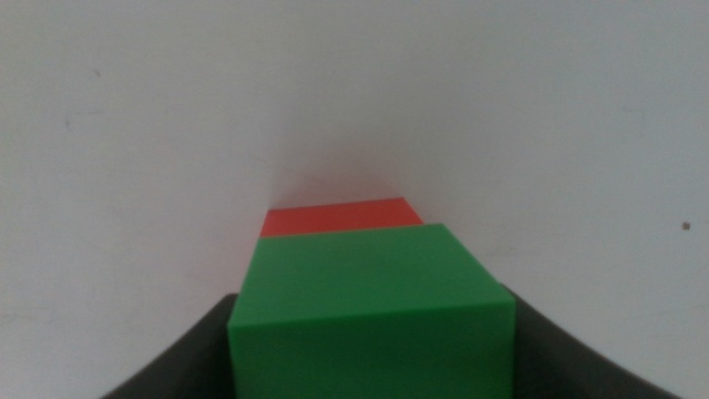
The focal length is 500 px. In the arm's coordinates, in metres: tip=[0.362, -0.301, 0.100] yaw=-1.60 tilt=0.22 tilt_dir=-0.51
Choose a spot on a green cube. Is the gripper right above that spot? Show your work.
Green cube: pixel (372, 316)
Spot straight below the gripper: (375, 322)
Error right in the image ≈ -0.003 m
Error up in the image ≈ 0.013 m
Image right, in the arm's axes = (cos(yaw), sin(yaw)) = (cos(-1.60), sin(-1.60)) = (-0.029, -1.000)
Image up, in the arm's axes = (-sin(yaw), cos(yaw)) = (1.000, -0.029)
Move = error right × image right + error up × image up = -0.003 × (-0.029, -1.000) + 0.013 × (1.000, -0.029) = (0.013, 0.003) m
Target = tip + move = (0.362, -0.301) + (0.013, 0.003) = (0.375, -0.298) m
Length of the move = √(0.013² + 0.003²) = 0.013 m
Lined up (within 0.02 m)? 0.013 < 0.02, so yes
